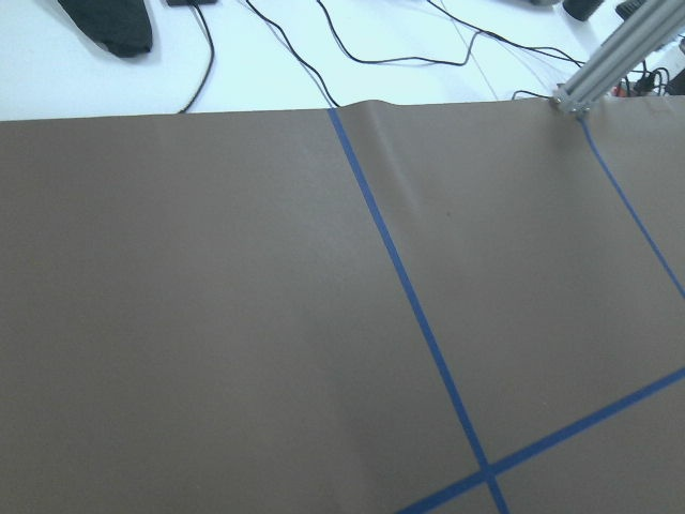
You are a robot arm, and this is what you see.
Prompt: Give me the range from the camera to the surface at (x=80, y=449). (Unit: inches) Leave out the unit.
Response: 13.4

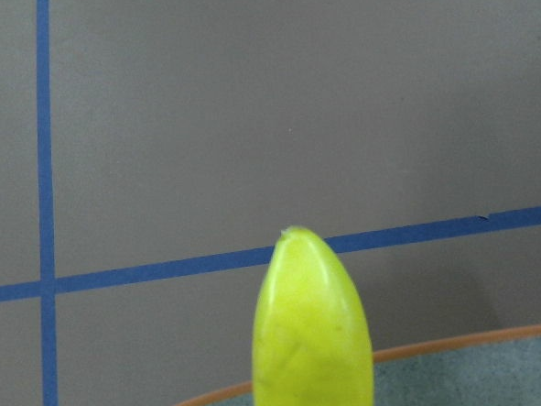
Prompt: Give me the range from the camera to the surface at (x=436, y=10). (Unit: inches) Leave out the unit.
Response: 10.5

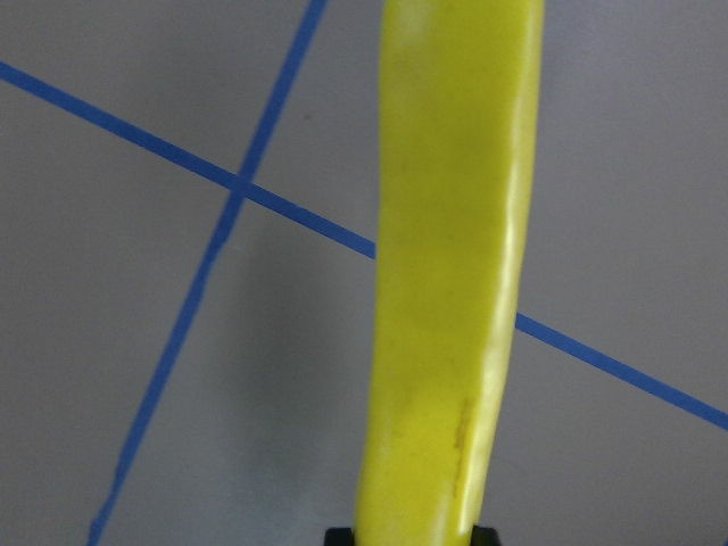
Prompt: Give me the range from the camera to the surface at (x=247, y=89). (Unit: inches) Leave out the unit.
Response: 12.8

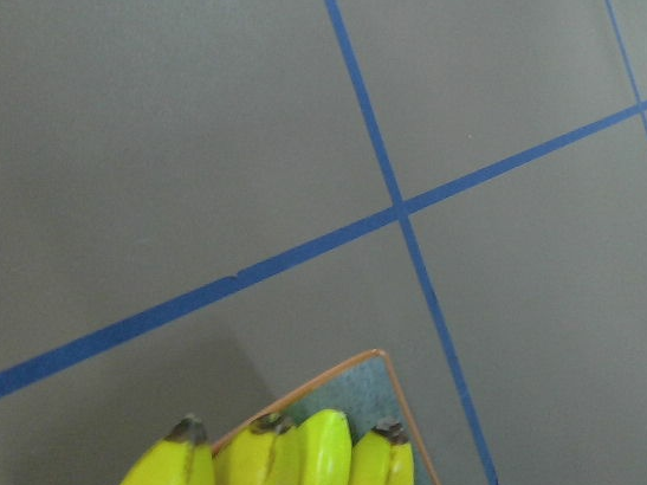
Prompt: Give me the range from the camera to the surface at (x=143, y=470). (Unit: inches) Leave out the unit.
Response: 7.6

